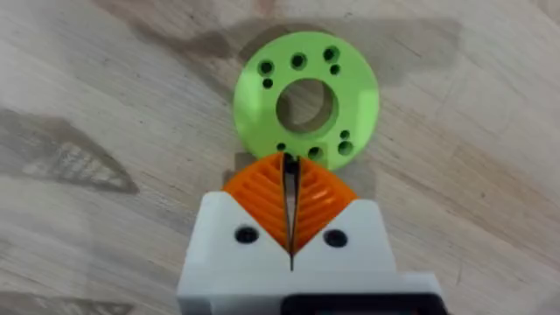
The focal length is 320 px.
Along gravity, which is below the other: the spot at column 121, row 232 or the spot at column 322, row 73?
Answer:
the spot at column 121, row 232
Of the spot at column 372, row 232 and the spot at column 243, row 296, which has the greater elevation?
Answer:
the spot at column 243, row 296
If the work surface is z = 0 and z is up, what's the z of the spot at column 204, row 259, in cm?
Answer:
~12.5 centimetres
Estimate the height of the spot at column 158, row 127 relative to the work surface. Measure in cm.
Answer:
~0.0 centimetres
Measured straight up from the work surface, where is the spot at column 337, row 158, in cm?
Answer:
~2.7 centimetres
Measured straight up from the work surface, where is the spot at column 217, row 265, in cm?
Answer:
~12.8 centimetres
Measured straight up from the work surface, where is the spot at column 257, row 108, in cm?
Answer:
~4.5 centimetres
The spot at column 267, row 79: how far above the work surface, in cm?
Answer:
~2.3 centimetres
